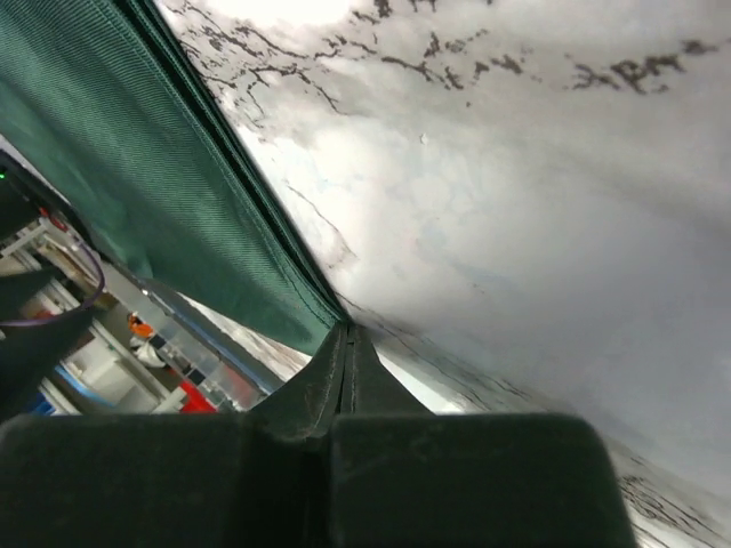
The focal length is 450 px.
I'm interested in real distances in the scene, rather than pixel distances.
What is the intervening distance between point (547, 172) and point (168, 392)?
226.8 centimetres

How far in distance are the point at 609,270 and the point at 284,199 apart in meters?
0.080

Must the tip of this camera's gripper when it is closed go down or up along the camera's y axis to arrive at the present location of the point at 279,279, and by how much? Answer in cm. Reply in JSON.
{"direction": "up", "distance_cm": 1.9}

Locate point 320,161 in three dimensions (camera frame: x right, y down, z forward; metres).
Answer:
(-0.010, -0.024, 0.094)

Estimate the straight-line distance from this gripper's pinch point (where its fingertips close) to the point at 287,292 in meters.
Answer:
0.030

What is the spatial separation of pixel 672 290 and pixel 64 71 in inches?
7.22

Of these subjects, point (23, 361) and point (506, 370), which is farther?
point (23, 361)

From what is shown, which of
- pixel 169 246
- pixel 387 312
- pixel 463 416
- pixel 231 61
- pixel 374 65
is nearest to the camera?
pixel 463 416

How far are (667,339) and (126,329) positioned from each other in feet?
8.365

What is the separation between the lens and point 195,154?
0.131 meters

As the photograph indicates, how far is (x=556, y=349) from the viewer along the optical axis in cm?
8.8

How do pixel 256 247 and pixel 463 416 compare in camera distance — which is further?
pixel 256 247

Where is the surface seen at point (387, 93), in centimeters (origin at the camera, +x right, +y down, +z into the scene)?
(0.3, -2.8, 6.9)

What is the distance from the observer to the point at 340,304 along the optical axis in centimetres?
14.5

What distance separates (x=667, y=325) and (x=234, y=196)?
0.113 m

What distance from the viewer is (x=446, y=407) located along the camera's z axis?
15.0 cm

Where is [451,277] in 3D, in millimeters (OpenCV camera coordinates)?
(17, 0, 94)

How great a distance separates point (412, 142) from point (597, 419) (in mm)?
71

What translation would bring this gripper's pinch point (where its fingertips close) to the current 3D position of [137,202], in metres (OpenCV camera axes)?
(-0.099, -0.053, 0.054)

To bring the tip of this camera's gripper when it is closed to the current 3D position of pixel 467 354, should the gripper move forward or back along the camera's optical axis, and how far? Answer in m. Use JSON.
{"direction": "back", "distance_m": 0.036}

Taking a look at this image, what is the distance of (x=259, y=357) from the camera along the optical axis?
32.6 centimetres

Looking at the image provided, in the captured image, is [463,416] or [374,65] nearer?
[463,416]

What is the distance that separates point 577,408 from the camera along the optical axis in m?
0.098

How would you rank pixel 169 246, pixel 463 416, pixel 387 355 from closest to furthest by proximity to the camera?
1. pixel 463 416
2. pixel 387 355
3. pixel 169 246

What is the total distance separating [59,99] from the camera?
171 mm

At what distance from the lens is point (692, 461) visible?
0.085 m

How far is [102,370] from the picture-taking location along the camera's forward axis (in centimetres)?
204.7
